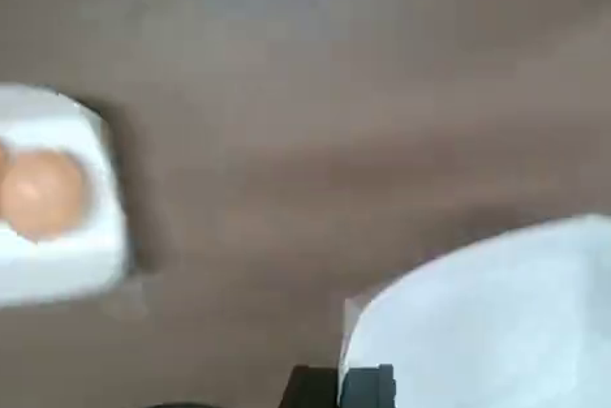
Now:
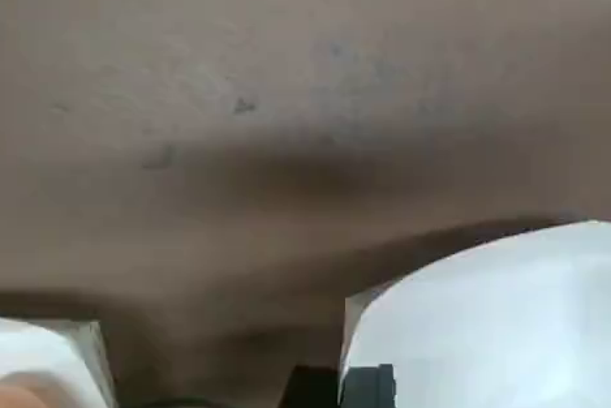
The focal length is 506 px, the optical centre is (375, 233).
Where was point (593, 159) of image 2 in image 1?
[426, 15]
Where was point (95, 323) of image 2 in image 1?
[97, 117]
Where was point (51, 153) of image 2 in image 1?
[67, 5]
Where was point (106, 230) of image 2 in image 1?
[101, 56]
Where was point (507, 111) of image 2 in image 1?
out of view
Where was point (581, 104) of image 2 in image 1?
out of view
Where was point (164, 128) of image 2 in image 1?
out of view
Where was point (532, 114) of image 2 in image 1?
out of view
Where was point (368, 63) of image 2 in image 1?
out of view
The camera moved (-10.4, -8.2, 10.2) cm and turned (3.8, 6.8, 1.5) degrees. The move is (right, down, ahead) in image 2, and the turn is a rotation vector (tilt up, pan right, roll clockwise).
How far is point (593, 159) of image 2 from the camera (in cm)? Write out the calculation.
In image 1: (426, 15)
Lens distortion: small
Corrected for the turn = (426, 15) rotated by (-3.8, -6.8, -1.5) degrees = (360, 54)
Disparity in x = 360 - 593 = -233 px
Pixels from centre = 360 - 375 = -15 px
Depth = (focal length * move right - pixels from centre * move ahead) / disparity = (506 * (-10.4) - (-15) * 10.2) / (-233) = (-5262.4 - (-153)) / (-233) = -5109.4 / (-233) = 21.9 cm
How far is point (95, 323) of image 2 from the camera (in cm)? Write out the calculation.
In image 1: (97, 117)
Lens distortion: small
Corrected for the turn = (97, 117) rotated by (-3.8, -6.8, -1.5) degrees = (15, 153)
Disparity in y = 153 - 323 = -170 px
Pixels from centre = 153 - 233 = -80 px
Depth = (focal length * move down - pixels from centre * move ahead) / disparity = (506 * (-8.2) - (-80) * 10.2) / (-170) = (-4149.2 - (-816)) / (-170) = -3333.2 / (-170) = 19.6 cm
